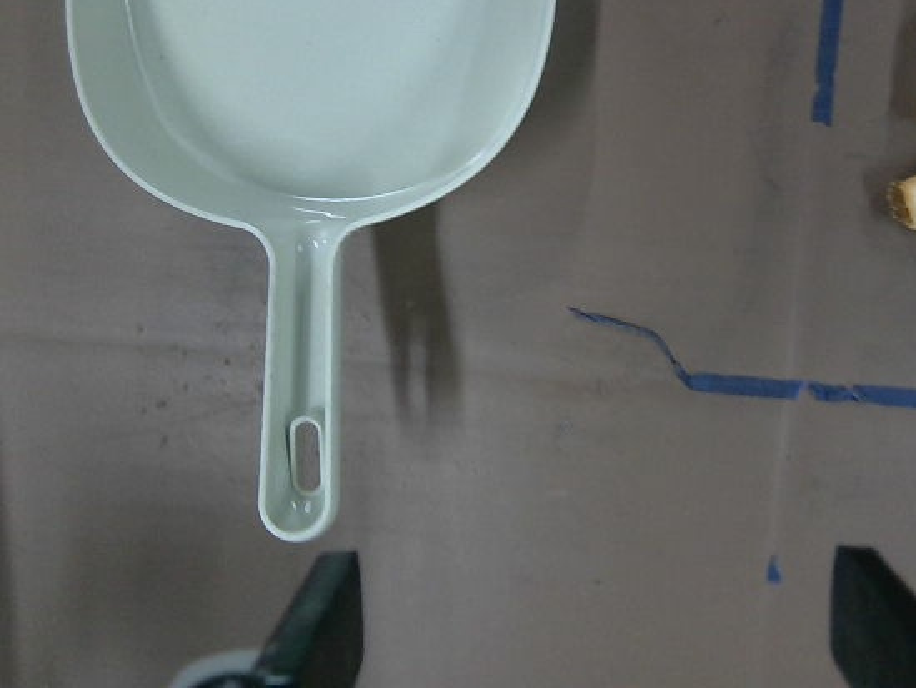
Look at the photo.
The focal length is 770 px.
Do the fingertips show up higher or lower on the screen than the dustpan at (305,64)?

lower

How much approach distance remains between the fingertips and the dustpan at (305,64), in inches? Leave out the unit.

9.6

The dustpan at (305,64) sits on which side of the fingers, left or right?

left

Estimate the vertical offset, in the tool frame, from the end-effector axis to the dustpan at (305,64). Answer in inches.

5.7 up

